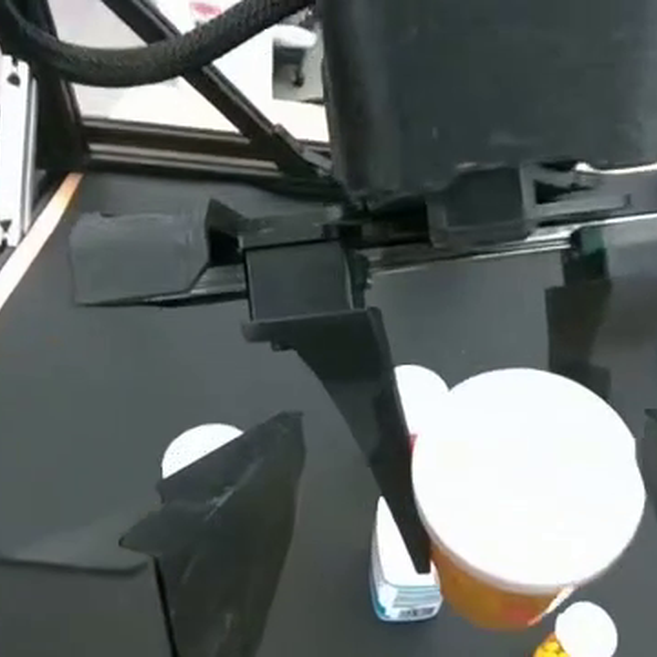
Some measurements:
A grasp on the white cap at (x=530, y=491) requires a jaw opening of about 4cm.
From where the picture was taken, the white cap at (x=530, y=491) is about 11cm away.
